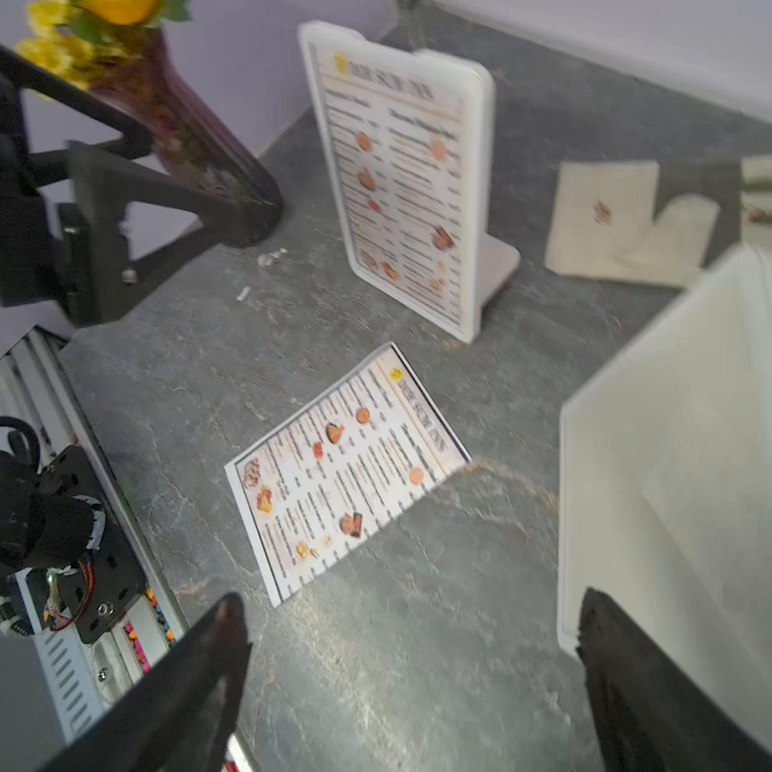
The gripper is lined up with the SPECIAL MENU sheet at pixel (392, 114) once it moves 2 centimetres left and 11 centimetres up.
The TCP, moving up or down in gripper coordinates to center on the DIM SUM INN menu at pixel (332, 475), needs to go 17 centimetres down.
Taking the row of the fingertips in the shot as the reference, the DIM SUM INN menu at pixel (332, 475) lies above it.
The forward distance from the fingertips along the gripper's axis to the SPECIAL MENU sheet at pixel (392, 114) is 28 centimetres.
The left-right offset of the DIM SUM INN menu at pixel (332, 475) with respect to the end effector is 8 centimetres left.
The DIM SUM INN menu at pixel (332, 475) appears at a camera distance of 41 centimetres.
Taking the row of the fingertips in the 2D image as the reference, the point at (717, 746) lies below it.
